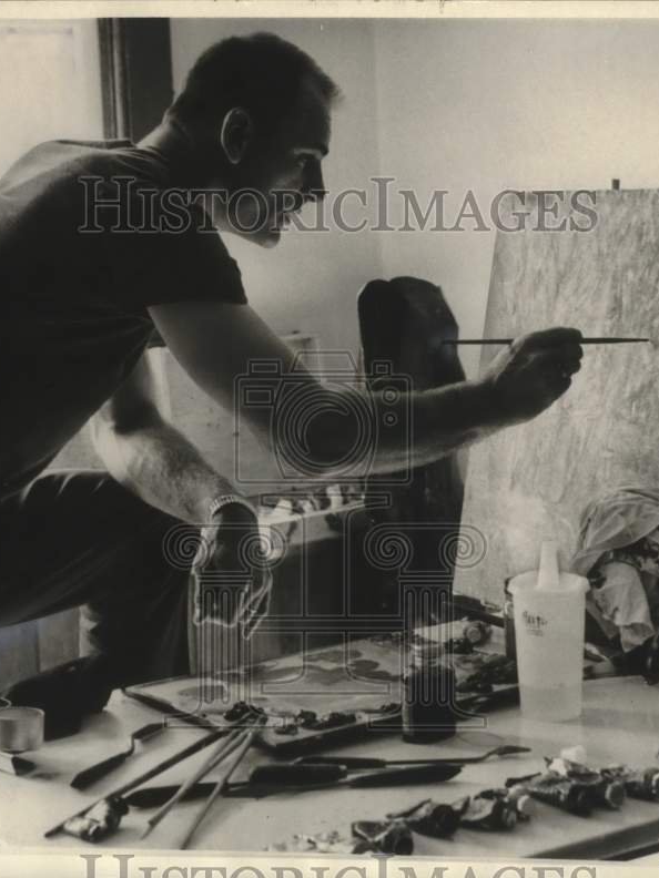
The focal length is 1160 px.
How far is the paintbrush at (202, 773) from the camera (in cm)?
170.8
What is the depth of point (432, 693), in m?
1.785
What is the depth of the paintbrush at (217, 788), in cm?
169.1
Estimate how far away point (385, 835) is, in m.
1.636
